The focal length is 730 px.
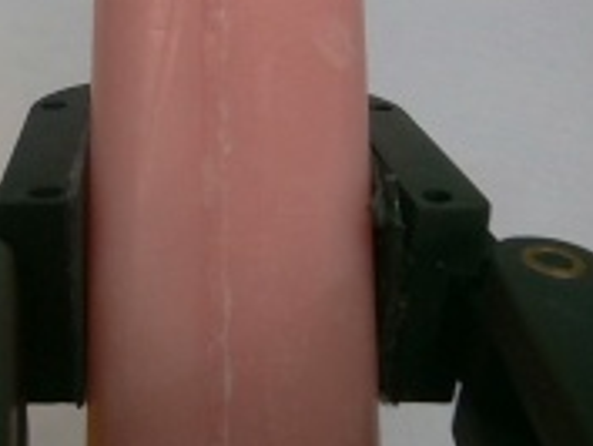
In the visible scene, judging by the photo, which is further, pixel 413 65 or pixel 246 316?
pixel 413 65

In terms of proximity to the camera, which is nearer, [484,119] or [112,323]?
[112,323]

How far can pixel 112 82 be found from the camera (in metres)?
0.08

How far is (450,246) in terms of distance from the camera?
0.08 meters

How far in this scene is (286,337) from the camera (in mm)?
79

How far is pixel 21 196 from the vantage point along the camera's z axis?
76mm

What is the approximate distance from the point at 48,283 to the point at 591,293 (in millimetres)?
55

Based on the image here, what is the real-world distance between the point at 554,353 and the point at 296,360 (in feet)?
0.08

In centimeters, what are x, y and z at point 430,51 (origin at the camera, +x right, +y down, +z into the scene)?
(4.0, -5.3, 23.3)

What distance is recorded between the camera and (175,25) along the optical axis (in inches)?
3.13

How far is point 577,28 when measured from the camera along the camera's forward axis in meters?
0.24

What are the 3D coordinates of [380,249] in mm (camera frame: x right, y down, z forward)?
(9, 3, 87)

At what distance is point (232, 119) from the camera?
0.261ft

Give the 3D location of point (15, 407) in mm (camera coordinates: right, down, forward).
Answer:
(-23, 15, 57)

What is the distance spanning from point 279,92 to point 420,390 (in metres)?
0.04

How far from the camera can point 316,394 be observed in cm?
8.0

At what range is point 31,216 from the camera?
2.97 inches

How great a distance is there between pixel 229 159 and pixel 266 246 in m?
0.01
